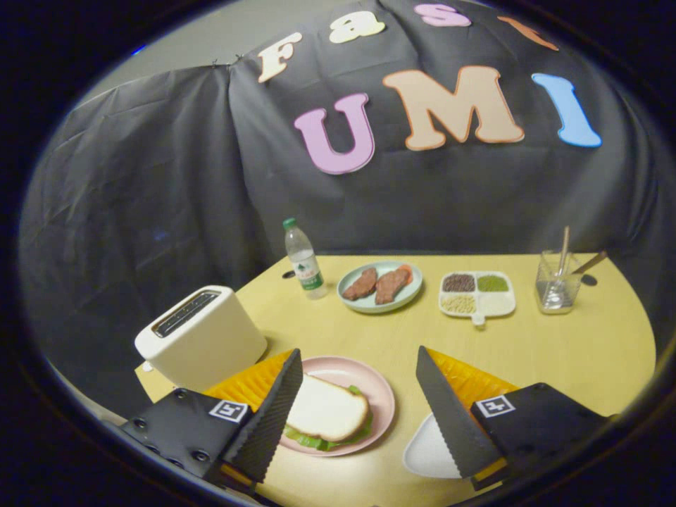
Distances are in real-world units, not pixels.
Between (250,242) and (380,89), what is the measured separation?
84.2 centimetres

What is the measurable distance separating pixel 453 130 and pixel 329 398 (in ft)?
2.329

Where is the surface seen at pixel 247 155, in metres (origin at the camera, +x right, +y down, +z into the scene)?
(-0.396, -0.477, 0.853)

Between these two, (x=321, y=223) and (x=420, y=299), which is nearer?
(x=420, y=299)

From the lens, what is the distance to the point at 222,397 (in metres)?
0.077

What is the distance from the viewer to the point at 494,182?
0.480 meters

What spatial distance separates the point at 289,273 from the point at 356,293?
0.325 metres

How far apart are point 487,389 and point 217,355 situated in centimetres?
38.0

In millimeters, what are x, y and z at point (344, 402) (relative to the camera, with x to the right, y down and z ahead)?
(3, 228, 248)

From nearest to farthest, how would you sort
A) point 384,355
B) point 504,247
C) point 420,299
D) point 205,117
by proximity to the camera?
1. point 384,355
2. point 420,299
3. point 504,247
4. point 205,117

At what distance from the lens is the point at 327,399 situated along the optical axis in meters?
0.257

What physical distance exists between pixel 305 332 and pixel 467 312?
1.090ft

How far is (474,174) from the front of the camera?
0.502 metres

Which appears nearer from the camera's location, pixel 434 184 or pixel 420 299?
pixel 420 299

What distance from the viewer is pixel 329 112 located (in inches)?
24.20

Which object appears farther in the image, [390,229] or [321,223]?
[321,223]

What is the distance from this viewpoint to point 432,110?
46.4cm

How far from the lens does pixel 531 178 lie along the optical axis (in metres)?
0.412

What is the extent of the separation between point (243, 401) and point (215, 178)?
0.977 metres

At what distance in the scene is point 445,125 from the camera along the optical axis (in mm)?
472

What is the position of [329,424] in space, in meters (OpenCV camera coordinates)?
(-0.018, 0.248, 0.216)

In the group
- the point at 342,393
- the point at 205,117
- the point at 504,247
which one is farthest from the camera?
the point at 205,117

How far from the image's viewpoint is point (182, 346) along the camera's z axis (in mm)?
258
